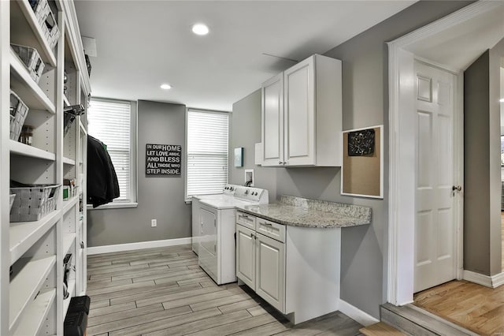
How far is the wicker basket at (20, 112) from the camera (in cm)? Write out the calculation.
Edge pixels: (16, 94), (16, 141)
Actual span ~ 16.2 cm
Span in pixels = 141 - 94 = 47 px
Focal length ~ 280 px
Depth = focal length * actual span / span in pixels = 280 * 16.2 / 47 = 96.5 cm
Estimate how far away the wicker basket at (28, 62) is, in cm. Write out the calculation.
Edge pixels: (10, 43), (38, 82)
Actual span ~ 17.4 cm
Span in pixels = sqrt((38 - 10)**2 + (82 - 43)**2) = 48 px
Depth = focal length * actual span / span in pixels = 280 * 17.4 / 48 = 101.5 cm
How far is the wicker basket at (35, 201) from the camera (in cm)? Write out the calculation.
Edge pixels: (11, 205), (56, 205)
Actual span ~ 17.7 cm
Span in pixels = 56 - 11 = 45 px
Depth = focal length * actual span / span in pixels = 280 * 17.7 / 45 = 110.1 cm
